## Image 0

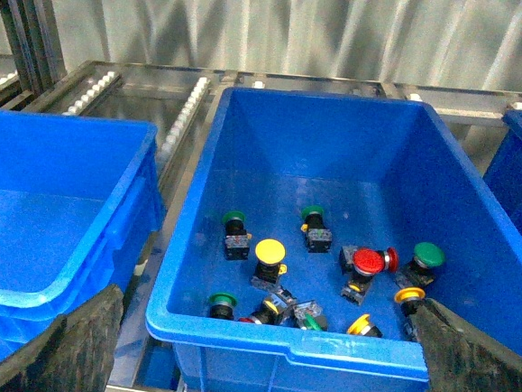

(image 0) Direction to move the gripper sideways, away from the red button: left.
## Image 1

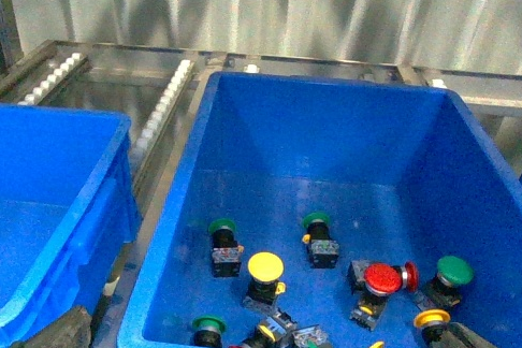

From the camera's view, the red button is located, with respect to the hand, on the right.
